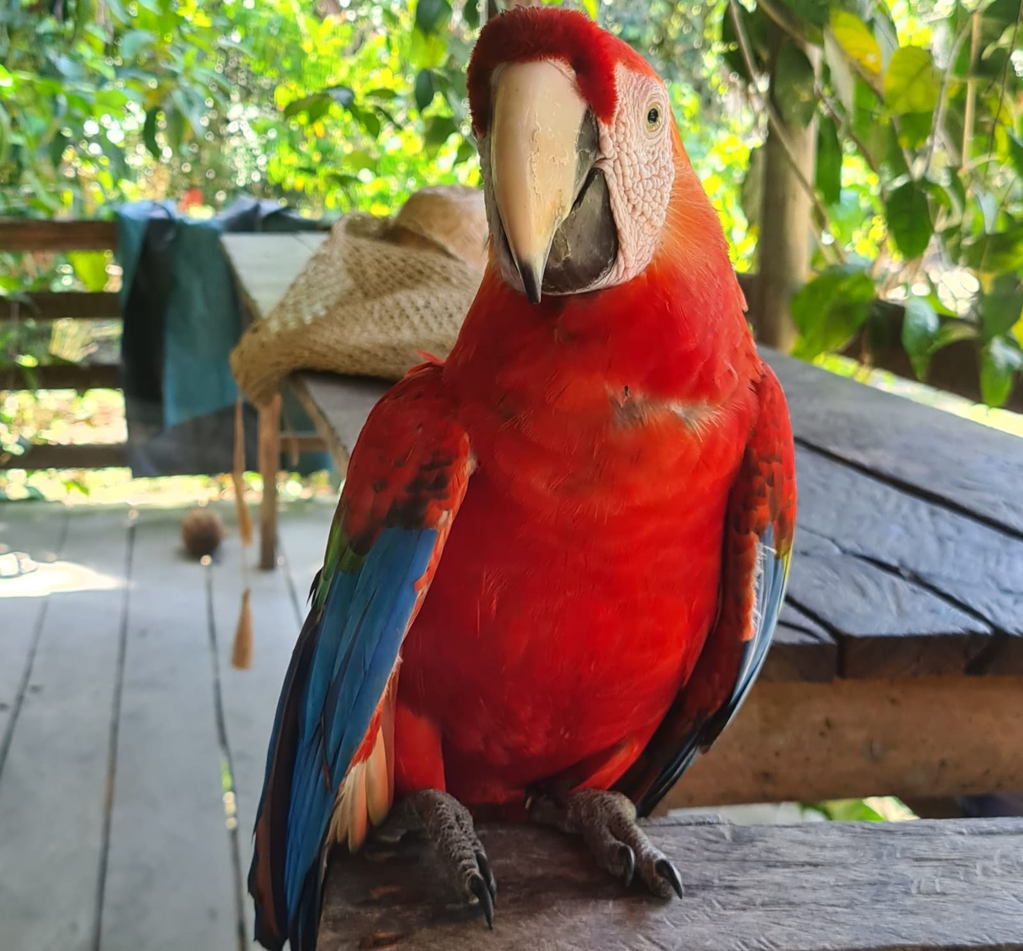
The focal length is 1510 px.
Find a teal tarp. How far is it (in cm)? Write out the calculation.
Position in the image: (187, 336)
Edge pixels: (171, 203), (187, 471)
Apparent span = √((187 - 171)² + (471 - 203)²) = 268 px
Actual span ≈ 68.5 cm
Distance = focal length × actual span / apparent span = 1510 × 68.5 / 268 = 386.0 cm
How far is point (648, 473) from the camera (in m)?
1.477
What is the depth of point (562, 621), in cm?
152.1
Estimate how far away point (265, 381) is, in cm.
226.2
